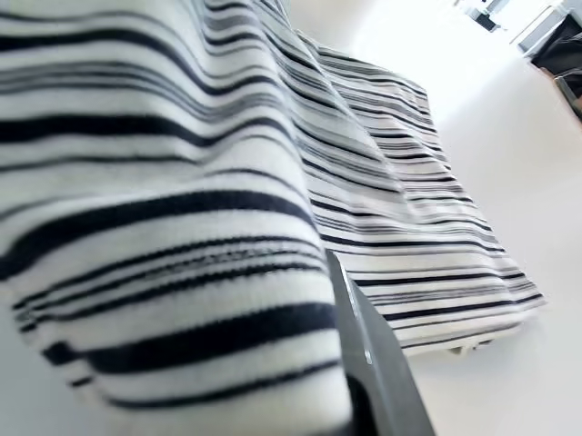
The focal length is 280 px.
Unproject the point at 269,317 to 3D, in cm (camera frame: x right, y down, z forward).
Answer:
(-0.4, 1.8, 6.1)

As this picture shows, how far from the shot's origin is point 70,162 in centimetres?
7.8

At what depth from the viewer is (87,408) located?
0.080 m

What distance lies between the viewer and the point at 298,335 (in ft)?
0.202

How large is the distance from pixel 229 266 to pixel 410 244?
4.94 inches

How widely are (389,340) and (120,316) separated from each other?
2.50 inches

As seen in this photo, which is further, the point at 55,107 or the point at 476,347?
the point at 476,347

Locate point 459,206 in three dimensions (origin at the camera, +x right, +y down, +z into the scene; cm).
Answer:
(12.6, -2.0, 20.4)

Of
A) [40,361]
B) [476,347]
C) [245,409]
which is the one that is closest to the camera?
[245,409]

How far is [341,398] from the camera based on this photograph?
59mm

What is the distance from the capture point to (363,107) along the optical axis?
0.738ft

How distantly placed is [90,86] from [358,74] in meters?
0.223

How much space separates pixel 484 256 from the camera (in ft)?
0.579

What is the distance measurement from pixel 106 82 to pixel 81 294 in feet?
0.221

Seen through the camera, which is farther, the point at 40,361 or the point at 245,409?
the point at 40,361

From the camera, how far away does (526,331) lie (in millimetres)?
157

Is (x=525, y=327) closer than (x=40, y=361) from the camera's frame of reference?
No

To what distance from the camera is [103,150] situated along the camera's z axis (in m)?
0.081

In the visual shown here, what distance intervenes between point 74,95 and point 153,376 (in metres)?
0.086

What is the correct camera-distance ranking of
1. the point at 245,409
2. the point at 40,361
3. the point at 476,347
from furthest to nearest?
the point at 476,347
the point at 40,361
the point at 245,409

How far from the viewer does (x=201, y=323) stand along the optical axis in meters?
0.060

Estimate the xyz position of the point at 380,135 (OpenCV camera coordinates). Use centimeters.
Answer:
(7.2, -7.8, 21.7)
